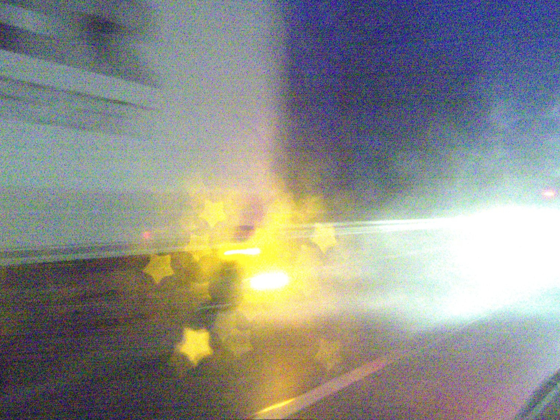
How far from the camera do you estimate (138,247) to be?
9.83ft

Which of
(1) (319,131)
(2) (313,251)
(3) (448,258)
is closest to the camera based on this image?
(1) (319,131)

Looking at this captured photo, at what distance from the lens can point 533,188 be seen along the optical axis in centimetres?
7255

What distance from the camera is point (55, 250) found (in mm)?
2593

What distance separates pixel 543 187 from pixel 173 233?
88.7 meters

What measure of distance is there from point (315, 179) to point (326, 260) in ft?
15.6

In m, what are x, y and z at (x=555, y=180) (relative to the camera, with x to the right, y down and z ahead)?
(56.38, -5.86, 71.63)

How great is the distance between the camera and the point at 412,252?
1131 cm

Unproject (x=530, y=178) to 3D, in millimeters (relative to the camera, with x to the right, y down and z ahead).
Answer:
(52245, -6405, 73017)

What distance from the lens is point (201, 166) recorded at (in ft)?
11.5

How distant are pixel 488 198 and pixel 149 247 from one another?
185 ft

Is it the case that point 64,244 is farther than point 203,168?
No

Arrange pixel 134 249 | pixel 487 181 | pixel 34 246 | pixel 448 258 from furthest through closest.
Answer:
pixel 487 181 > pixel 448 258 > pixel 134 249 > pixel 34 246

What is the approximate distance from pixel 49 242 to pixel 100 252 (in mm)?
362

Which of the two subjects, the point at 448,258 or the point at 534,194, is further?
the point at 534,194

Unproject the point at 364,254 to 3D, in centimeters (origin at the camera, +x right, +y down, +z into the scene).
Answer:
(252, 128, 1039)

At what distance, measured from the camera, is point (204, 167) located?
3.51 m

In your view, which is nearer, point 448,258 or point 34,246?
point 34,246

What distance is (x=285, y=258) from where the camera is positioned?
969 centimetres

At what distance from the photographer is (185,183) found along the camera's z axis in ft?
11.1

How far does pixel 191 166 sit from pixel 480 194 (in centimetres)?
5499

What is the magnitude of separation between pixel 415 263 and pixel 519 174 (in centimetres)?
7744

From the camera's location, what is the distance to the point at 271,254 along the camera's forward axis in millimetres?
10696
